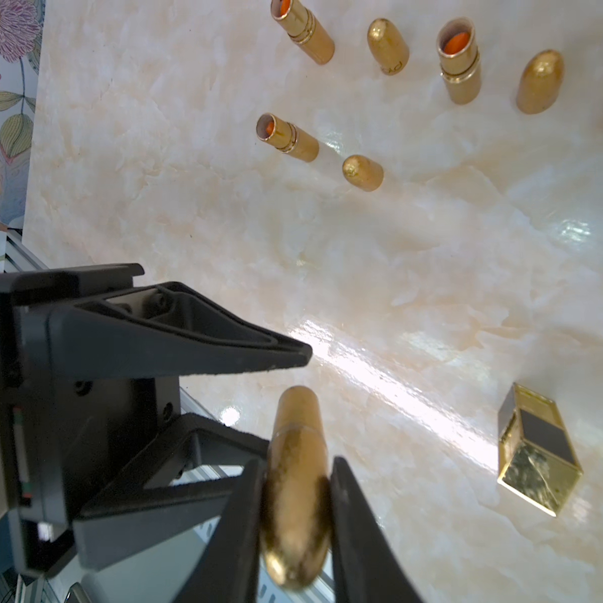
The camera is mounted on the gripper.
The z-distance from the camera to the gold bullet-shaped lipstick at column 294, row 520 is 0.076 m.
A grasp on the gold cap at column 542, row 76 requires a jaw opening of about 0.021 m.
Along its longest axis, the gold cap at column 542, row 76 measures 0.034 m.
